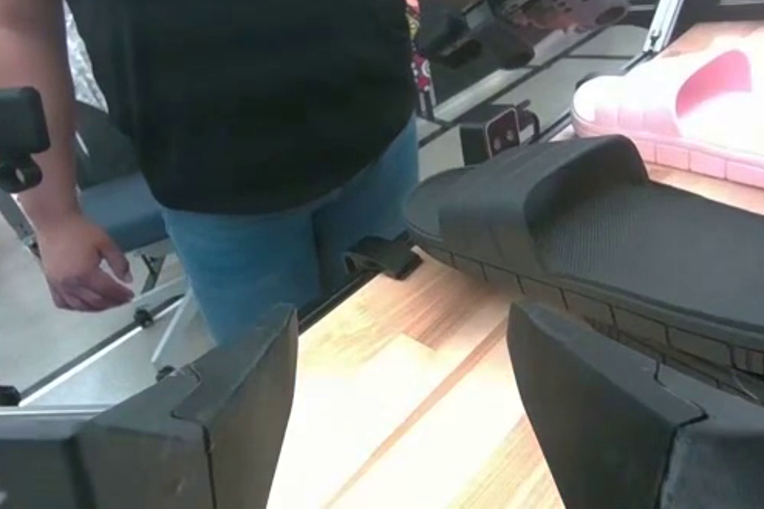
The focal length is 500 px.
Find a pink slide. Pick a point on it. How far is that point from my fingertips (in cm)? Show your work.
Where the fingertips would meet: at (405, 319), depth ≈ 10.9 cm
Pink slide: at (715, 127), depth ≈ 36.4 cm
Forward = object depth - fingertip depth = 36.4 - 10.9 = 25.5 cm
Right of the fingertips ≈ 25.2 cm
Down from the fingertips ≈ -9.6 cm
Distance = sqrt(forward^2 + right^2 + down^2) = sqrt(25.5^2 + 25.2^2 + (-9.6)^2) = 37.1 cm
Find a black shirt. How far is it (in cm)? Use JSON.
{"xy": [248, 44], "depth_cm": 43.7}
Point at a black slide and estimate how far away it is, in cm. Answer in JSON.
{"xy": [715, 282], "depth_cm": 20.6}
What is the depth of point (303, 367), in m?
0.302
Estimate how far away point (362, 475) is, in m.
0.234
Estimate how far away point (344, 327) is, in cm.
32.2
